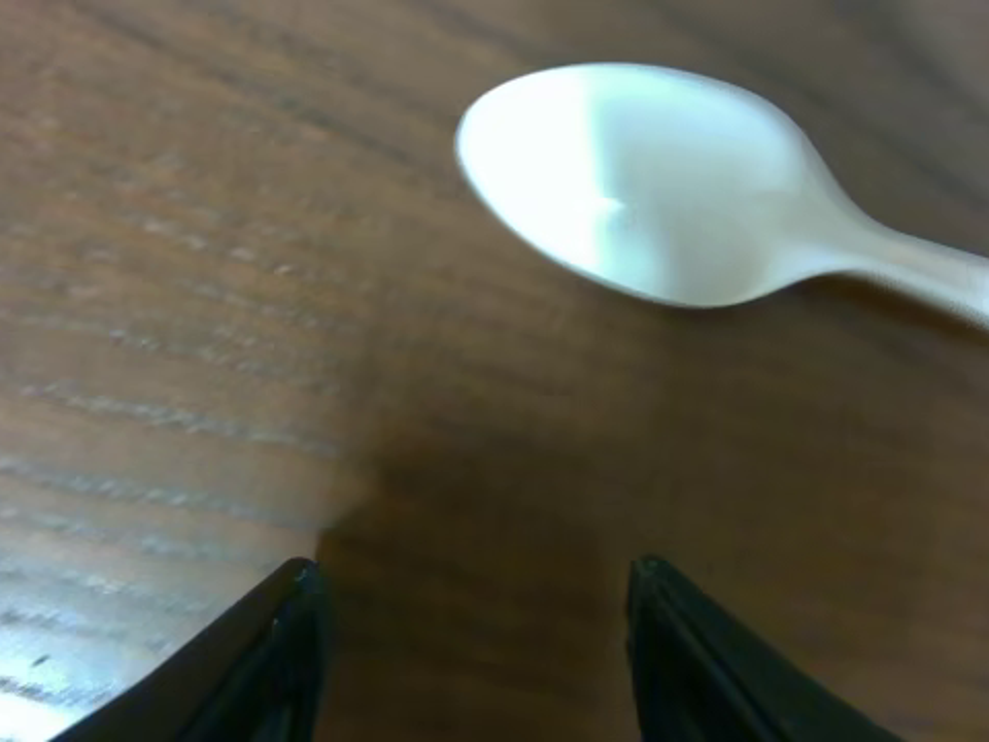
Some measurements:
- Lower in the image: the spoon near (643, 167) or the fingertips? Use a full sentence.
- The fingertips are lower in the image.
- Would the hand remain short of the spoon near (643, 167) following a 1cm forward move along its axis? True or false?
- true
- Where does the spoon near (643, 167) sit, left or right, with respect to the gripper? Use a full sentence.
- Relative to the gripper, the spoon near (643, 167) is on the right.
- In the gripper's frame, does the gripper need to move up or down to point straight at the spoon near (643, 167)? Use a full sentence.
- In the gripper frame, pointing straight at the spoon near (643, 167) requires the gripper to move up.
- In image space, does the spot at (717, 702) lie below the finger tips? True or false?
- True.
